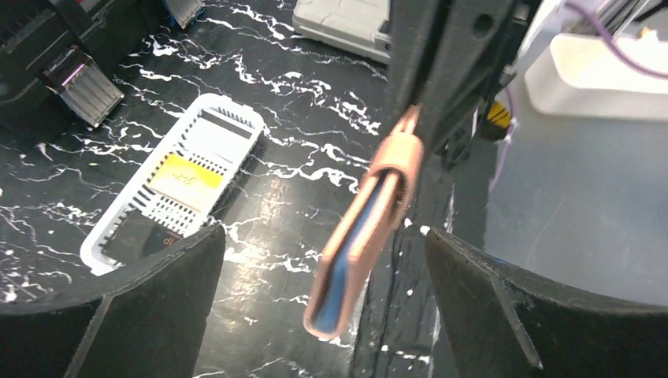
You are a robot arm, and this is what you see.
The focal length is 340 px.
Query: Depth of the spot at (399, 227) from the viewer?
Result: Its depth is about 48.9 cm.
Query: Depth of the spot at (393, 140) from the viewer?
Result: Its depth is about 14.0 cm.
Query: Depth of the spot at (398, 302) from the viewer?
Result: Its depth is about 44.8 cm.
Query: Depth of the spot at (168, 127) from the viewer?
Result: Its depth is about 50.8 cm.
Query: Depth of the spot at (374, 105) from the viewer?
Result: Its depth is about 56.0 cm.
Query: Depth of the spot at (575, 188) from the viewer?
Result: Its depth is about 53.8 cm.
